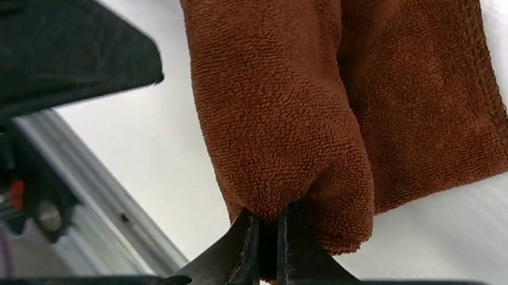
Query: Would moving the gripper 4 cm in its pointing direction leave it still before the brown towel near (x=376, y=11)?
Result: Yes
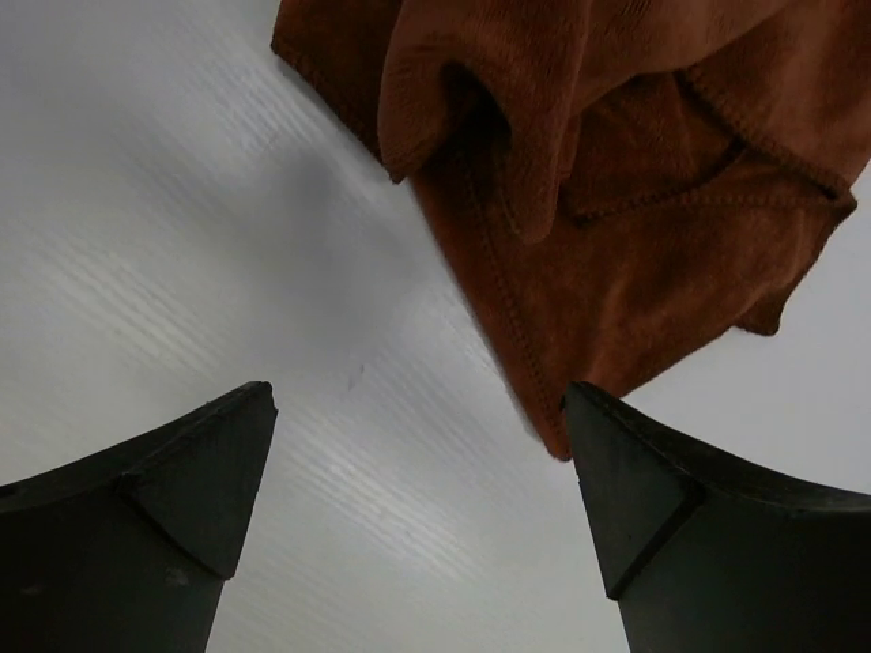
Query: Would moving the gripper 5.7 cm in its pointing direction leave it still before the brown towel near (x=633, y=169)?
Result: Yes
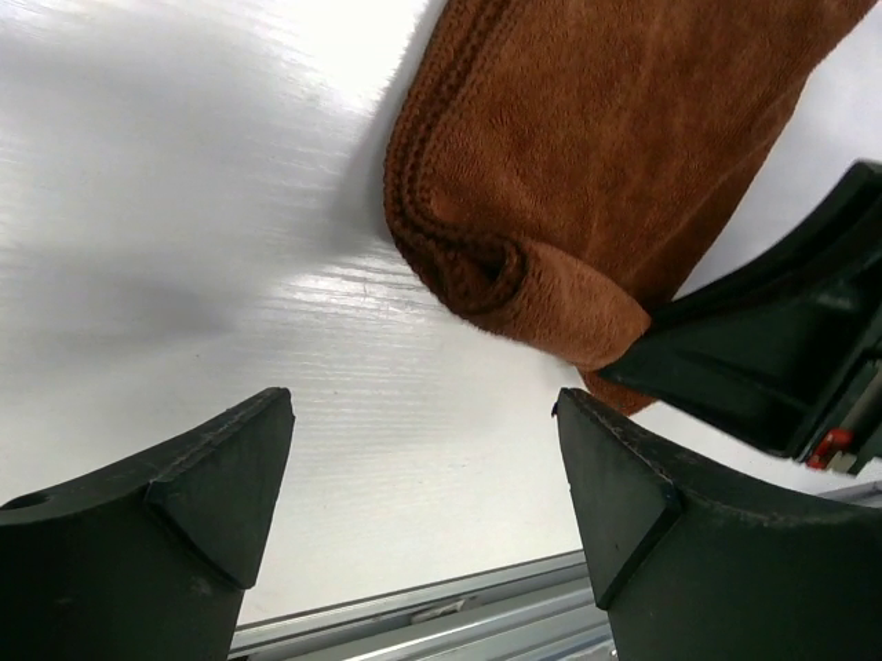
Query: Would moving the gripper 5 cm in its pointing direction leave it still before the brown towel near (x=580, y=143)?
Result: Yes
